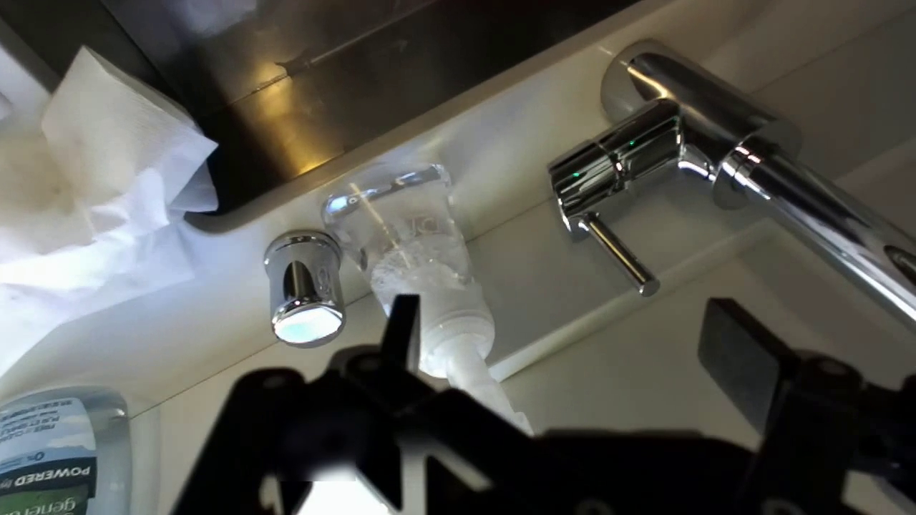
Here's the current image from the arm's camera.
### To move the detergent toward the frame edge it is already nearest, should the wrist yaw right or left? Format: JSON
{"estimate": "right"}

### Would 'it's to the left of the tap' be a correct hint for locating the chrome cap near 305,286 in this photo? Format: JSON
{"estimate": "yes"}

### Suppose someone pokes the detergent so it slides right in the picture; does it go away from the centre or toward the centre of the frame? Format: JSON
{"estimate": "toward the centre"}

### If a robot asked for the item further right, in the camera's view, chose wrongly, which did it take, the soap or the tap? Format: JSON
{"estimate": "the soap"}

